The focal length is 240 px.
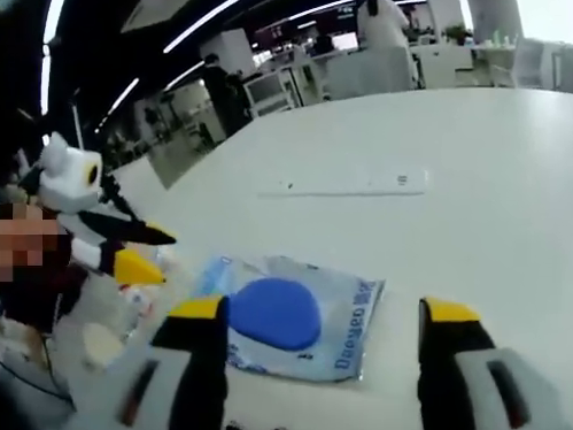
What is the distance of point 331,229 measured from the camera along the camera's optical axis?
31.3 centimetres

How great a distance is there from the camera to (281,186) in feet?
1.488

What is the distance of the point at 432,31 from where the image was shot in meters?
3.245

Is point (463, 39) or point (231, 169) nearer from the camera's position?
point (231, 169)

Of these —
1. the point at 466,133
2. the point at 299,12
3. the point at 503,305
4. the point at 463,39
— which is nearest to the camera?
the point at 503,305

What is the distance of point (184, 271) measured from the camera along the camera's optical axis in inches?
14.14

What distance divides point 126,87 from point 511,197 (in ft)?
20.869

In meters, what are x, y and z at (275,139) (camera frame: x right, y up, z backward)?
(-0.038, 0.226, -0.704)

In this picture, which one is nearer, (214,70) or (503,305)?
(503,305)

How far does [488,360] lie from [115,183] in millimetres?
901

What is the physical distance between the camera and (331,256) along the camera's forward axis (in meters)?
0.277

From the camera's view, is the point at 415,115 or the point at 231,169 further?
the point at 231,169

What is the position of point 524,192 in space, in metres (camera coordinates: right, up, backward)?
(0.317, 0.022, -0.204)

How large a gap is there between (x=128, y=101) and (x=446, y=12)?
721.3 centimetres

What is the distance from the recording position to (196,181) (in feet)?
2.222

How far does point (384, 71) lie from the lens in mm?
921

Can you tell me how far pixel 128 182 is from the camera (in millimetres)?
1655

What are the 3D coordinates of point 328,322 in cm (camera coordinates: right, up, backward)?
(3.6, -10.0, -20.4)

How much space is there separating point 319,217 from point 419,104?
50.4 centimetres

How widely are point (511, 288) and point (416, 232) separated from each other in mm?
132

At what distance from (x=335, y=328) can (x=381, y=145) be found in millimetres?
373

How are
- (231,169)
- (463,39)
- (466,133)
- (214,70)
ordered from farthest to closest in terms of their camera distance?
(214,70)
(463,39)
(231,169)
(466,133)

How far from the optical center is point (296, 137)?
2.135 feet
